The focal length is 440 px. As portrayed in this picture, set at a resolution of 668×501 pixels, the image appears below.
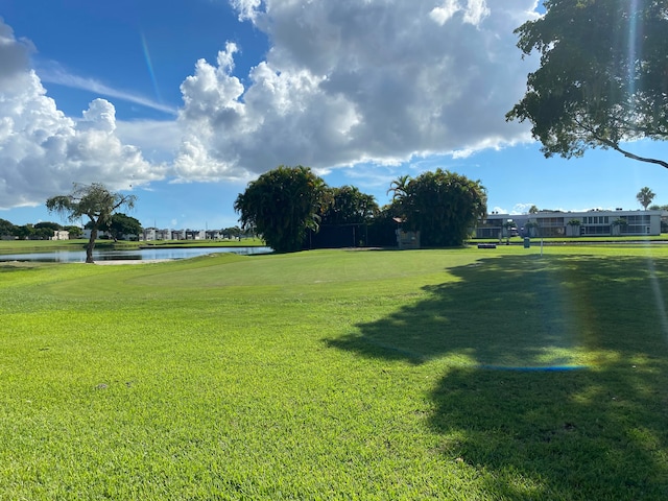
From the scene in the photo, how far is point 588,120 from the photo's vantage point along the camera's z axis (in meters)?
19.1

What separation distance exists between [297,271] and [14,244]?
278 feet

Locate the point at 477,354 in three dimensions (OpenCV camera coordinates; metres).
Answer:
(1.74, 1.26, 5.29)

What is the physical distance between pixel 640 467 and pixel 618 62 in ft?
56.2

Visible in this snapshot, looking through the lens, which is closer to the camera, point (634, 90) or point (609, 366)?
point (609, 366)

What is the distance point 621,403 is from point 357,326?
4.01 metres

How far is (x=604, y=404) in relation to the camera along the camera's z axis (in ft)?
12.0

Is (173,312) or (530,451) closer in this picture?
(530,451)

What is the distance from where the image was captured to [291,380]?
4402mm

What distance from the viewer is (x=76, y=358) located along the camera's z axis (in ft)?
17.6

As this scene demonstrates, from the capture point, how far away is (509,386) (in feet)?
13.5

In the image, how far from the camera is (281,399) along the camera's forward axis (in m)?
3.90

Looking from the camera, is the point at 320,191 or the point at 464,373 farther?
the point at 320,191

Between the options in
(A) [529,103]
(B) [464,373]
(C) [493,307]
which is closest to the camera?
(B) [464,373]

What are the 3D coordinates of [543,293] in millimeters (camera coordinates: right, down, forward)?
(4633, 959, 9656)

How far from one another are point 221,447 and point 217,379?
147cm

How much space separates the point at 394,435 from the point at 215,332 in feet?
14.1

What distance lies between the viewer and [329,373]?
462cm

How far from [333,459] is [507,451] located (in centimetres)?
117

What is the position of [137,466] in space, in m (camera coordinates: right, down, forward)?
(-1.29, 1.41, 2.86)

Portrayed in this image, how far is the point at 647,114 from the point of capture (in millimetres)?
16625

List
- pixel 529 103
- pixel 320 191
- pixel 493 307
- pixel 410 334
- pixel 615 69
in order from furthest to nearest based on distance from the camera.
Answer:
pixel 320 191 → pixel 529 103 → pixel 615 69 → pixel 493 307 → pixel 410 334

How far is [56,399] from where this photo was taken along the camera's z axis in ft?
13.2
